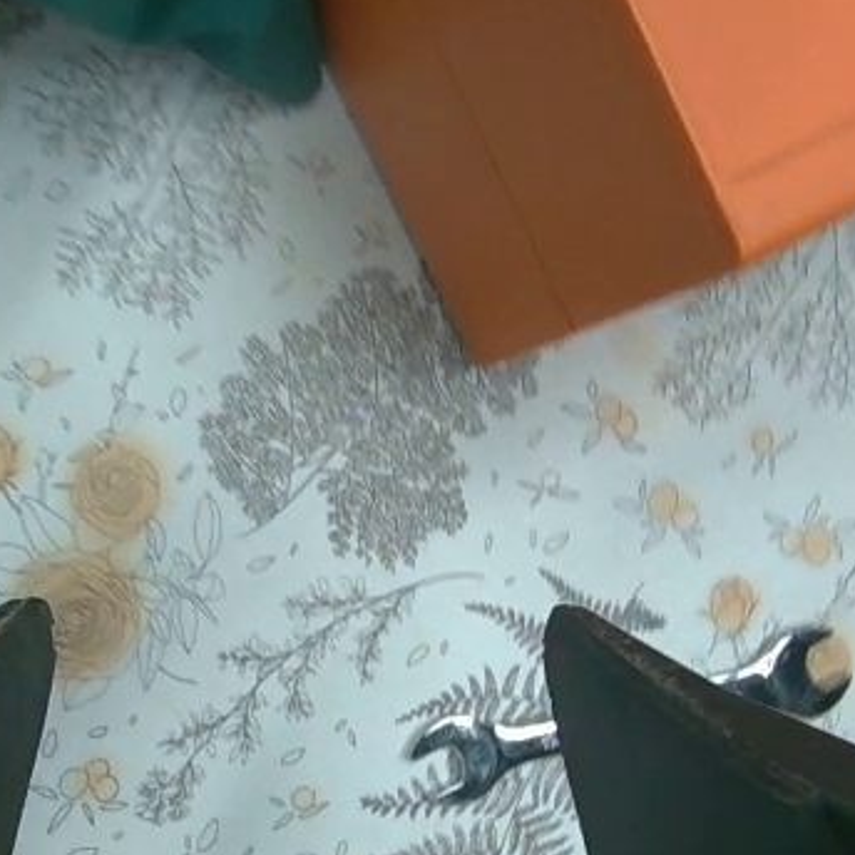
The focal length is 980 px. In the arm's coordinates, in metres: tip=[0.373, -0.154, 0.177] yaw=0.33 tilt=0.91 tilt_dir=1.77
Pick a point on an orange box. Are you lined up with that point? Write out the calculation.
Orange box: pixel (615, 100)
Spot straight below the gripper: (216, 577)
Error right in the image ≈ 0.065 m
Error up in the image ≈ 0.096 m
Image right, in the arm's axes = (cos(yaw), sin(yaw)) = (cos(0.33), sin(0.33)) = (0.946, 0.324)
Image up, in the arm's axes = (-sin(yaw), cos(yaw)) = (-0.324, 0.946)
Move = error right · image right + error up · image up = 0.065 · (0.946, 0.324) + 0.096 · (-0.324, 0.946) = (0.030, 0.112) m
Target = tip + move = (0.373, -0.154) + (0.030, 0.112) = (0.403, -0.042) m
Length of the move = √(0.030² + 0.112²) = 0.116 m
Lined up (within 0.02 m)? 0.116 ≥ 0.02, so no
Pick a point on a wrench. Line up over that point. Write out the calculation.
Wrench: pixel (776, 679)
Spot straight below the gripper: (216, 577)
Error right in the image ≈ 0.195 m
Error up in the image ≈ -0.036 m
Image right, in the arm's axes = (cos(yaw), sin(yaw)) = (cos(0.33), sin(0.33)) = (0.946, 0.324)
Image up, in the arm's axes = (-sin(yaw), cos(yaw)) = (-0.324, 0.946)
Move = error right · image right + error up · image up = 0.195 · (0.946, 0.324) + (-0.036) · (-0.324, 0.946) = (0.196, 0.029) m
Target = tip + move = (0.373, -0.154) + (0.196, 0.029) = (0.569, -0.125) m
Length of the move = √(0.196² + 0.029²) = 0.198 m
Already lined up (within 0.02 m)? 0.198 ≥ 0.02, so no
